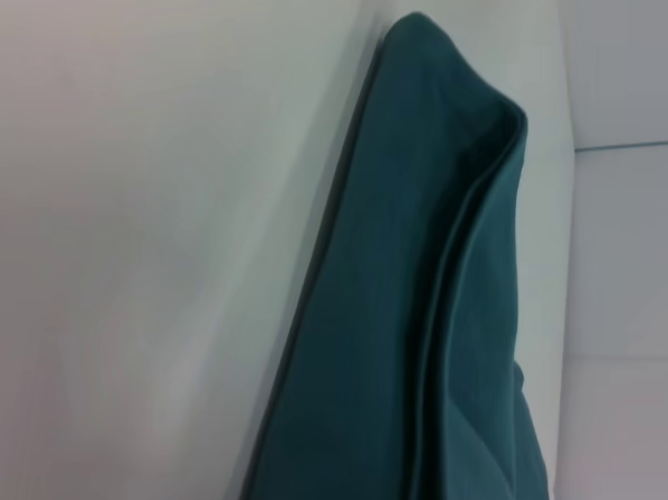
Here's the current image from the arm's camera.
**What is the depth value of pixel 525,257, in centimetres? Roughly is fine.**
66 cm

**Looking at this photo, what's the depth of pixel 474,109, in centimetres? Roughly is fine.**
28 cm

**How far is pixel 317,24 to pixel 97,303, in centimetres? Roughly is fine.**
14 cm

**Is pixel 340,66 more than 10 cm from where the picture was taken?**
yes

